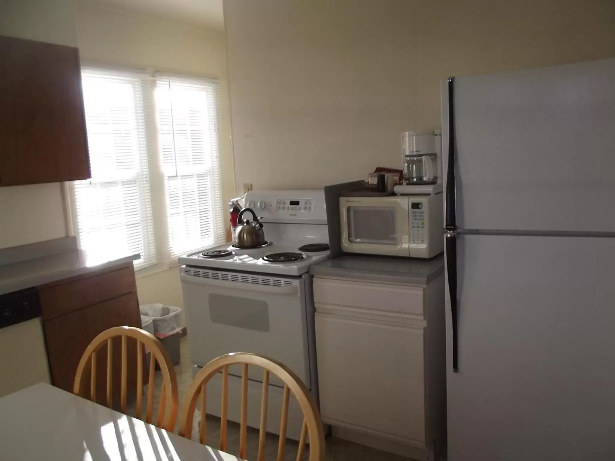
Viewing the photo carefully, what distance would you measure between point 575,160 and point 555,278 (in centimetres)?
41

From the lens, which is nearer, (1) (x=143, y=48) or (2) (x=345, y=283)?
(2) (x=345, y=283)

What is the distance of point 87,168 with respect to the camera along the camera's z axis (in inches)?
114

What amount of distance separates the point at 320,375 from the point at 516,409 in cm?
88

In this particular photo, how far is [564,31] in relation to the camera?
225 cm

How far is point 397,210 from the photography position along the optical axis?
228 cm

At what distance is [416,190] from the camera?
2236 millimetres

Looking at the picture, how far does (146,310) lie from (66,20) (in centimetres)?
195

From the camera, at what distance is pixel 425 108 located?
260 centimetres

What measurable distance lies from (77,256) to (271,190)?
118 cm

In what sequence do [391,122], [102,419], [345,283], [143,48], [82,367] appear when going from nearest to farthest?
[102,419], [82,367], [345,283], [391,122], [143,48]

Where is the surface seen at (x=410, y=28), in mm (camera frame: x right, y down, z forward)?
(535, -1050, 2602)

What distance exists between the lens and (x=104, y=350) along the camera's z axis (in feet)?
8.64

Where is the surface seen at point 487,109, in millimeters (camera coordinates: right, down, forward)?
(635, -427, 1762)

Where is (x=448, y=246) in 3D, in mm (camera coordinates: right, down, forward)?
(529, 61, 1875)

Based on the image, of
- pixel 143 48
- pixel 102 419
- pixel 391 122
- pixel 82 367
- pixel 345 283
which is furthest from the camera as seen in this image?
pixel 143 48

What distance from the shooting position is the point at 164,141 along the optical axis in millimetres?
3969

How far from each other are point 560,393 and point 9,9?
3173 mm

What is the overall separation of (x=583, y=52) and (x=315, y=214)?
58.4 inches

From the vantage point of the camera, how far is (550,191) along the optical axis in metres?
1.70

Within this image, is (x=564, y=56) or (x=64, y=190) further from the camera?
(x=64, y=190)

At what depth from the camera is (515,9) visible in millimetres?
2332

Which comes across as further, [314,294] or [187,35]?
[187,35]
